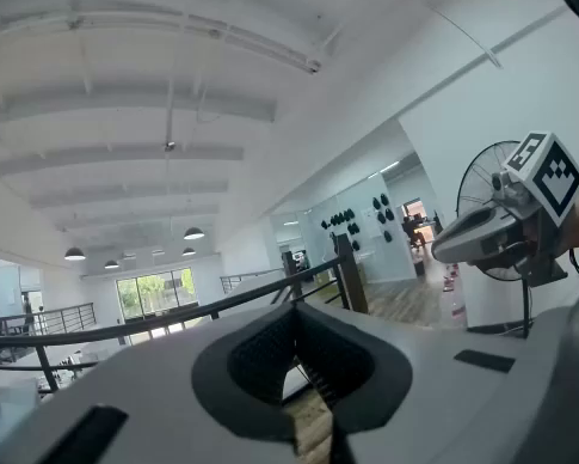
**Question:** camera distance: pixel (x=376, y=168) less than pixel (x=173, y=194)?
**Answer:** Yes

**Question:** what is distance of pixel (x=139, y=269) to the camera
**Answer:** Around 485 cm

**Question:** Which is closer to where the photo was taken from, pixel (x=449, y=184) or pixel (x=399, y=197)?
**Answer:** Pixel (x=449, y=184)

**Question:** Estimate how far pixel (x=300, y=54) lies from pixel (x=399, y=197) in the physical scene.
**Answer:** Around 634 cm

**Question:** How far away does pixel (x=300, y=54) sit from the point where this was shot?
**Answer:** Around 155 cm

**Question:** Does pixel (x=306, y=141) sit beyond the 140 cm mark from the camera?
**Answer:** Yes

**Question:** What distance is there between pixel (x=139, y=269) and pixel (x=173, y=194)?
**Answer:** Around 297 cm

